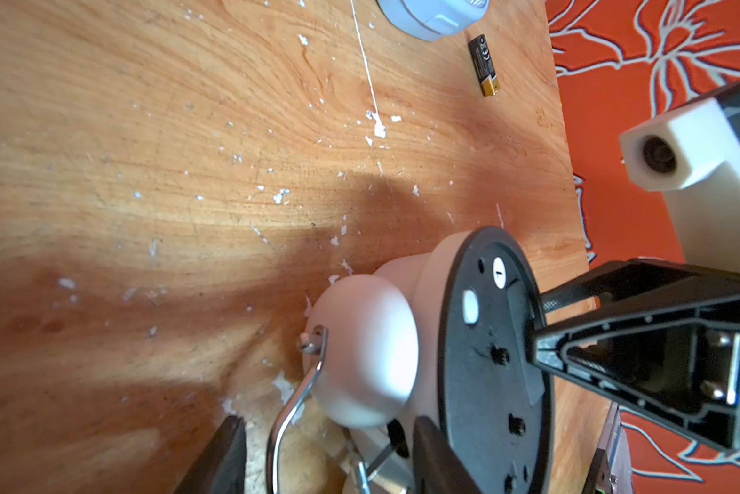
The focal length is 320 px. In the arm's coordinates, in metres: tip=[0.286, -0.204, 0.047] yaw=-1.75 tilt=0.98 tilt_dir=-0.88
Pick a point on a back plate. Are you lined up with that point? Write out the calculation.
Back plate: pixel (491, 396)
Going straight down, the gripper lands at: (281, 414)
Gap right in the image ≈ 0.052 m
Gap up in the image ≈ 0.007 m
Image right, in the arm's axes = (cos(yaw), sin(yaw)) = (cos(-1.75), sin(-1.75)) = (-0.178, -0.984)
Image up, in the arm's axes = (-sin(yaw), cos(yaw)) = (0.984, -0.178)
Move = gap right × image right + gap up × image up = 0.052 × (-0.178, -0.984) + 0.007 × (0.984, -0.178) = (-0.002, -0.052) m
New position = tip + move = (0.286, -0.204) + (-0.002, -0.052) = (0.284, -0.256) m
Distance to move = √((-0.002)² + (-0.052)²) = 0.052 m
Lined up (within 0.02 m)? 0.052 ≥ 0.02, so no
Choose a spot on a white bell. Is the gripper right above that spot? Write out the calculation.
White bell: pixel (364, 352)
Going straight down, the gripper lands at: (281, 414)
Gap right in the image ≈ 0.004 m
Gap up in the image ≈ 0.022 m
Image right, in the arm's axes = (cos(yaw), sin(yaw)) = (cos(-1.75), sin(-1.75)) = (-0.178, -0.984)
Image up, in the arm's axes = (-sin(yaw), cos(yaw)) = (0.984, -0.178)
Move = gap right × image right + gap up × image up = 0.004 × (-0.178, -0.984) + 0.022 × (0.984, -0.178) = (0.021, -0.008) m
New position = tip + move = (0.286, -0.204) + (0.021, -0.008) = (0.307, -0.212) m
Distance to move = √(0.021² + (-0.008)²) = 0.022 m
Lined up (within 0.02 m)? 0.022 ≥ 0.02, so no
